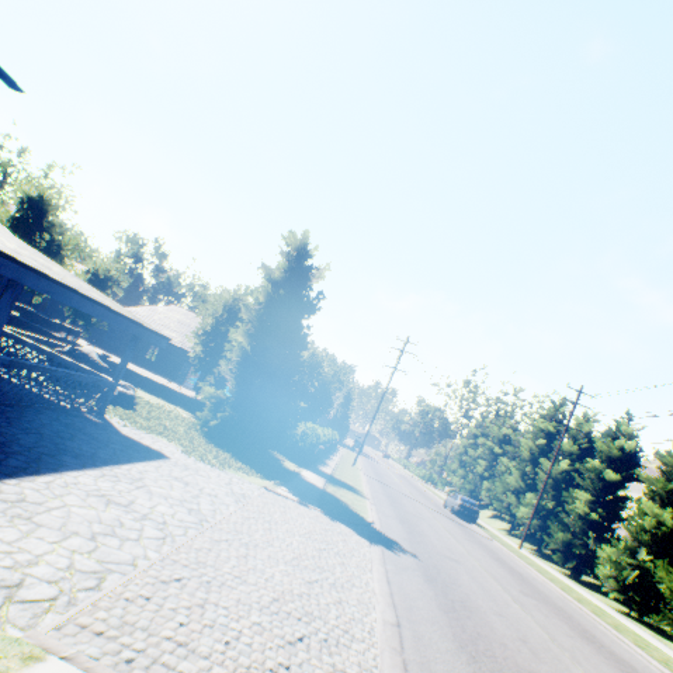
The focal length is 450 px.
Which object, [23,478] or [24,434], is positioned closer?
[23,478]

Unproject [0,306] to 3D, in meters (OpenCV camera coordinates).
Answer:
(-6.60, -0.55, 8.60)

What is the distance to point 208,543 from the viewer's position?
694 cm

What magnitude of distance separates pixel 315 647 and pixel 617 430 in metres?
30.0

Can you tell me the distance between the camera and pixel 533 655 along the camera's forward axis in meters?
8.64

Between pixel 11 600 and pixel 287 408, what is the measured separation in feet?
47.0

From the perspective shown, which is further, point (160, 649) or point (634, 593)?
point (634, 593)

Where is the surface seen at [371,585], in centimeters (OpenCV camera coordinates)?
(67, 487, 841)

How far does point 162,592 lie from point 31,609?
1.47 m

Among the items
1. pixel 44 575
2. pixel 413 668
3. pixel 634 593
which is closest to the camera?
pixel 44 575

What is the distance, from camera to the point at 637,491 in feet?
117

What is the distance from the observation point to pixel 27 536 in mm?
4801

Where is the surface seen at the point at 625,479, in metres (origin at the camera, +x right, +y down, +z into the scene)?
(17.74, 8.95, 27.84)

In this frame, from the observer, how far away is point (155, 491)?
8.35 metres

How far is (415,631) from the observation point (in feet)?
23.3

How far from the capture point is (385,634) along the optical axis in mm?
6438

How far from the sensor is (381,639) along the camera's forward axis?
6.18m

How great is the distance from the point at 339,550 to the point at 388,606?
230 centimetres

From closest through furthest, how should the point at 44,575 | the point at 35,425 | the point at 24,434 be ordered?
1. the point at 44,575
2. the point at 24,434
3. the point at 35,425

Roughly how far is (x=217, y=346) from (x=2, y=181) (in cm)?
6066

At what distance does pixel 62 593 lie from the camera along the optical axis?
13.4 feet

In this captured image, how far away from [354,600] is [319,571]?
0.86m

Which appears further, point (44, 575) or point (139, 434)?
point (139, 434)
